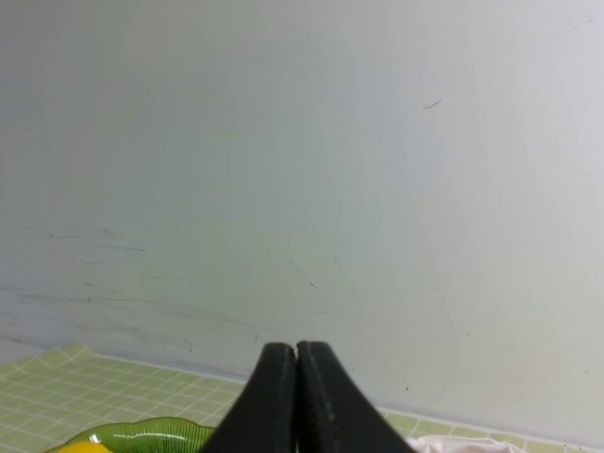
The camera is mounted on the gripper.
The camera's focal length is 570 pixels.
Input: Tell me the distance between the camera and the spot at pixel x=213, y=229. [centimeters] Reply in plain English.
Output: I'd estimate 91.5 centimeters.
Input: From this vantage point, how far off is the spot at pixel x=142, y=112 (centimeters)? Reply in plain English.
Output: Maybe 92.4 centimeters.
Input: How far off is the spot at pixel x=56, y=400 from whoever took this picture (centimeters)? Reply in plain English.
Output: 85.9 centimeters or so.
